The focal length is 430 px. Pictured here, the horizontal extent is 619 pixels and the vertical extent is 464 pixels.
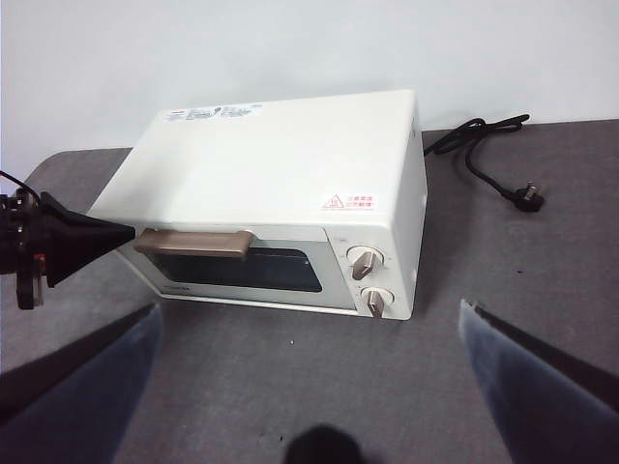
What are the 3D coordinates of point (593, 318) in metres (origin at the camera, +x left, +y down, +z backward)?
(-0.306, 0.098, -0.486)

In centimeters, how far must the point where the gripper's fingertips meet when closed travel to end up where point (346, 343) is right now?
42.4

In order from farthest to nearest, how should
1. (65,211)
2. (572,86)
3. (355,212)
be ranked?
(572,86), (65,211), (355,212)

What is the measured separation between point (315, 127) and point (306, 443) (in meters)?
0.353

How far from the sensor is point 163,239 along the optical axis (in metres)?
0.463

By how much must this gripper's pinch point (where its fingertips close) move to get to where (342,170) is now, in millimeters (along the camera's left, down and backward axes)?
(-26, -87, -307)

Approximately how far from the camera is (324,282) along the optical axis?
0.494 metres

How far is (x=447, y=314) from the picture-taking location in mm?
532

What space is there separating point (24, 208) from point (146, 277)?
217 millimetres

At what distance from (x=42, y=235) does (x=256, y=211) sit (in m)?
0.195

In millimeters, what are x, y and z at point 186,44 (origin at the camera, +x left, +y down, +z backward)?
(219, -311, -732)

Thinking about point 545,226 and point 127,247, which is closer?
point 127,247

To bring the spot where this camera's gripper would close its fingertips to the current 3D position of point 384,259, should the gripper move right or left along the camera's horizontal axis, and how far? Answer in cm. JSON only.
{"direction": "right", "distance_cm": 6.6}

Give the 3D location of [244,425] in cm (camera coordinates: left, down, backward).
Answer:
(8.5, 22.7, -50.8)

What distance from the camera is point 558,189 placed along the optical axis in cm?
60.7

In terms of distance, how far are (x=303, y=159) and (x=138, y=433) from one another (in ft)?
1.272

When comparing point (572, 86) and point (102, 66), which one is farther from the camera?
point (102, 66)

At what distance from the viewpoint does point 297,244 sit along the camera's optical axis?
0.442m

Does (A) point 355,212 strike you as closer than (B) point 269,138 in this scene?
Yes

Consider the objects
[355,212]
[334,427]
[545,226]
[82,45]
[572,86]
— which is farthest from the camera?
[82,45]

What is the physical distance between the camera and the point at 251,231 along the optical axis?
17.34 inches

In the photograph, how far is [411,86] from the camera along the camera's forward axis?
69.8 centimetres

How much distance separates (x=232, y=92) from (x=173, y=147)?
10.90 inches

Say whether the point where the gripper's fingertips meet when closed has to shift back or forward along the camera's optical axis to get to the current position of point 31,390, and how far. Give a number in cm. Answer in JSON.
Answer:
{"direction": "back", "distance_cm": 5.5}

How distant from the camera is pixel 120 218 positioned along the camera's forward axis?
0.488 m

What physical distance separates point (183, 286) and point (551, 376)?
55.5 cm

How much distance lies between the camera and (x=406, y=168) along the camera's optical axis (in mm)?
449
